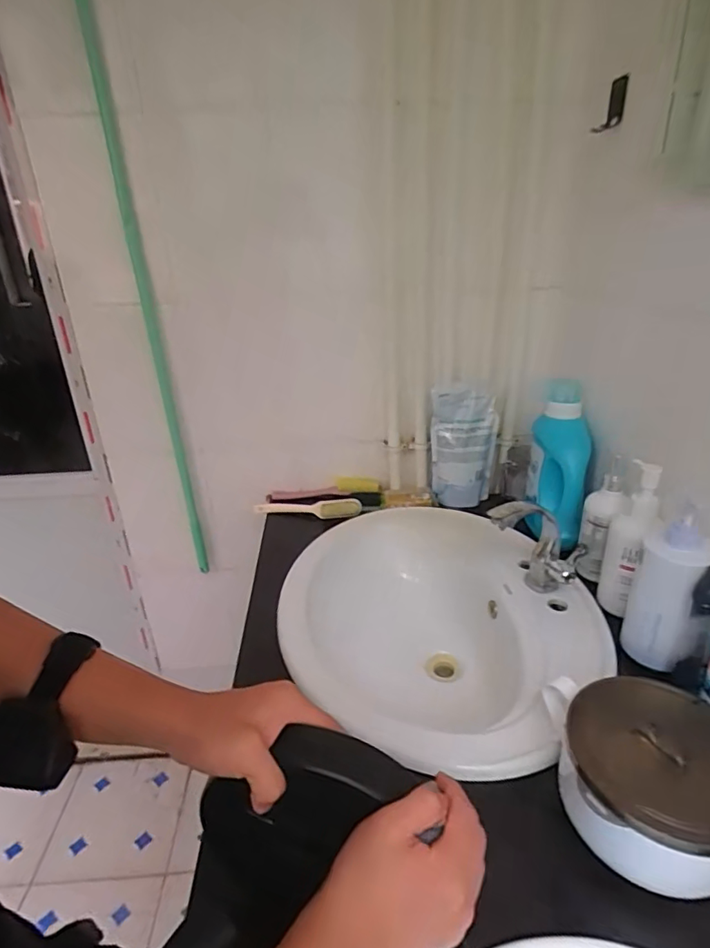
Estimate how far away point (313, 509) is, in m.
1.029
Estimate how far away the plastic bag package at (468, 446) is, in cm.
102.6
